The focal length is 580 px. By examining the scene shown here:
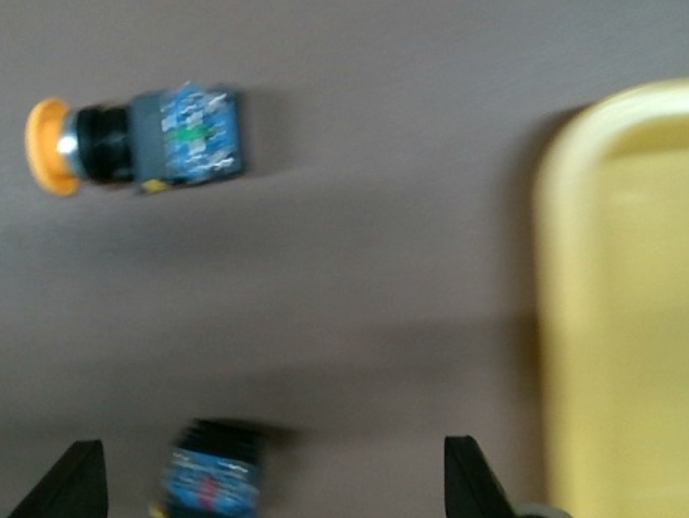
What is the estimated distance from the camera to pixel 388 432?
249mm

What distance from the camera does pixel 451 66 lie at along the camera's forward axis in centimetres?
22.5

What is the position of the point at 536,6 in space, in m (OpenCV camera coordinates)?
(0.073, -0.096, 0.220)

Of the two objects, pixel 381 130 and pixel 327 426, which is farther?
pixel 327 426

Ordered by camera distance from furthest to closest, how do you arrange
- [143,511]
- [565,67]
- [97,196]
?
[143,511], [97,196], [565,67]

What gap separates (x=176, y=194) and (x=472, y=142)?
0.123m

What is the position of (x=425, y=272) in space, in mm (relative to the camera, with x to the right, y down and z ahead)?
(33, 5, 238)

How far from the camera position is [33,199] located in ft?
0.805

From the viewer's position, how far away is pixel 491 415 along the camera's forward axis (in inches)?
9.62

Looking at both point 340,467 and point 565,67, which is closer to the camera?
point 565,67

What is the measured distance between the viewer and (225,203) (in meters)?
0.240

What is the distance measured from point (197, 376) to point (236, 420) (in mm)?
26

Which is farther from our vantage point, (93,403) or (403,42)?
(93,403)

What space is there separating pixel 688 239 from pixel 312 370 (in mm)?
158

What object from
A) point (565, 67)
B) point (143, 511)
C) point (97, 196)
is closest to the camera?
point (565, 67)

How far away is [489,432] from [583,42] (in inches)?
6.27

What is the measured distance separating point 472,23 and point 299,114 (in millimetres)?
76

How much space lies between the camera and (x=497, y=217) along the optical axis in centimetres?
23.2

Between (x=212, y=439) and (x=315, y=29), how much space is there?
17.4cm

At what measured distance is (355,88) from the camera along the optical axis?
0.229 meters

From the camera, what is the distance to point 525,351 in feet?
0.785

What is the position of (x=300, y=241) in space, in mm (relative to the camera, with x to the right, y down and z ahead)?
(-18, -8, 240)

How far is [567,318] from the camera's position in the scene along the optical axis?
20.9 centimetres
